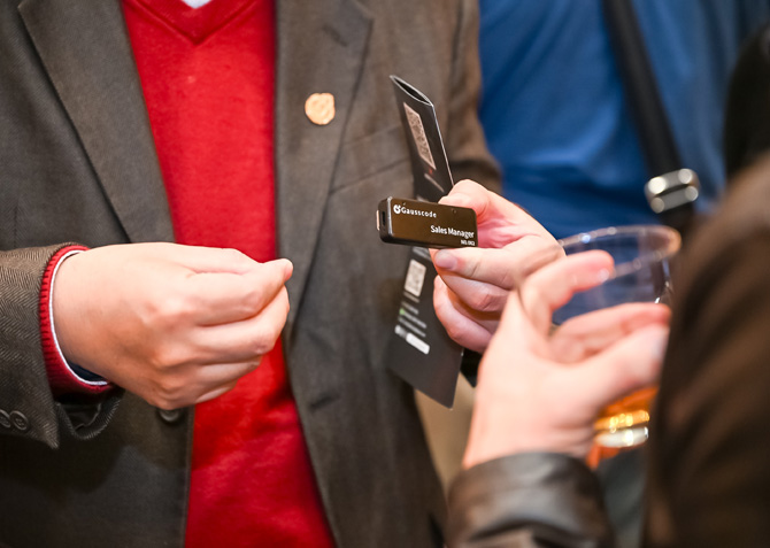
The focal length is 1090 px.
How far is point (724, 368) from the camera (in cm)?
37.8
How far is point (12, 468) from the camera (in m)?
0.658
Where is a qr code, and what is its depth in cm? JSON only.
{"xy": [418, 134], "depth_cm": 60.1}
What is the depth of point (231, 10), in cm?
66.5
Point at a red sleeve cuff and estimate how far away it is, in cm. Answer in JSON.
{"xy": [49, 340], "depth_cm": 57.6}
